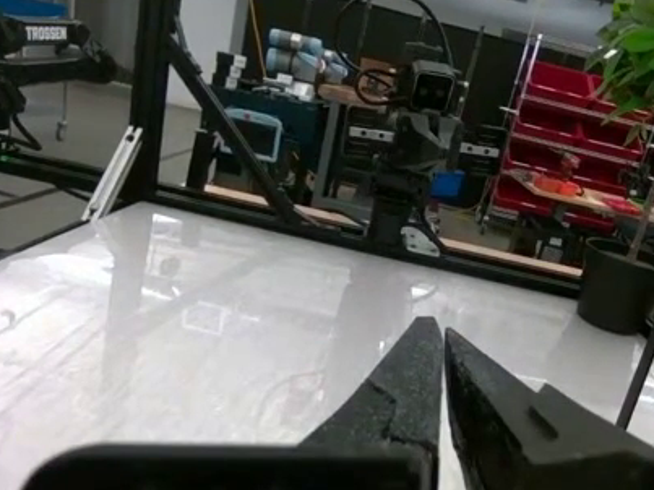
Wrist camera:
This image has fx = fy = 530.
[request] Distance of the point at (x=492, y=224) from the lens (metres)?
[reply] About 3.925 m
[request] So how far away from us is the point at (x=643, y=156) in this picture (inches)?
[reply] About 130.2 in
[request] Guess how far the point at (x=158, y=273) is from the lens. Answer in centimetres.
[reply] About 56.1 cm
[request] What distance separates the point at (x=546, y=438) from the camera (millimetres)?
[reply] About 58 mm
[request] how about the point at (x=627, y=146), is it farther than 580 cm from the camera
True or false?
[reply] False
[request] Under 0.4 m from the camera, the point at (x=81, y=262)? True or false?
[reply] False
